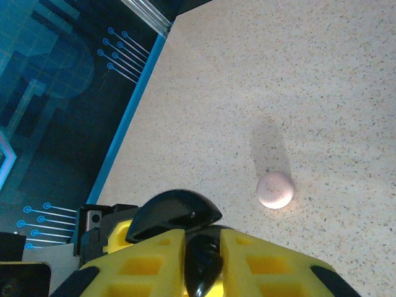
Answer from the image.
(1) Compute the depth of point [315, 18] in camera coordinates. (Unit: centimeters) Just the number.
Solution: 39.3
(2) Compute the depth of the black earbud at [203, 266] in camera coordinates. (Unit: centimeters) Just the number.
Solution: 7.8
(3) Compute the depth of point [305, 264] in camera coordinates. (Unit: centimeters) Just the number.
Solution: 6.3
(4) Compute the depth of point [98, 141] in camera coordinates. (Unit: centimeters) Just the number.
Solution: 72.0
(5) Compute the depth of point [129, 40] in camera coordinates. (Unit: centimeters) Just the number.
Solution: 74.7
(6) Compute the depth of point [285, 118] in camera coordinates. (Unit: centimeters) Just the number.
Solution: 36.1
